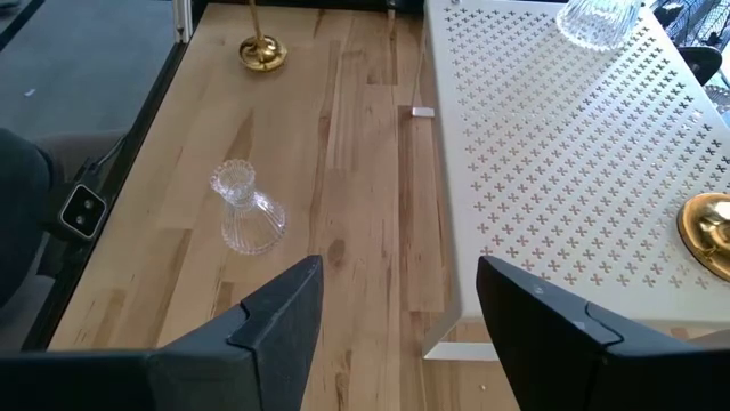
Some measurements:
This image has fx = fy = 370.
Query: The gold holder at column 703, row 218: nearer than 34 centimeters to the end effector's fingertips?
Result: Yes.
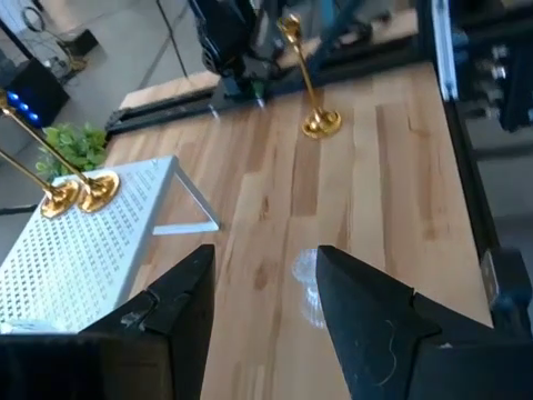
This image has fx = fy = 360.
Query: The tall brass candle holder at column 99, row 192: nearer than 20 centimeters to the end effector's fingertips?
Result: No.
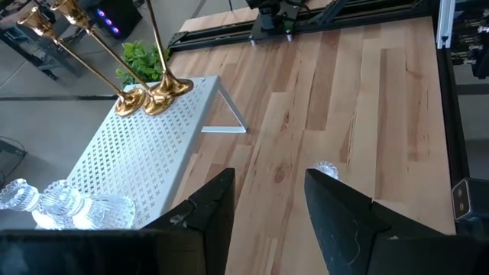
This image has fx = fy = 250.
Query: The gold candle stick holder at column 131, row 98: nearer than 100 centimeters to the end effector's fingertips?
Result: Yes.
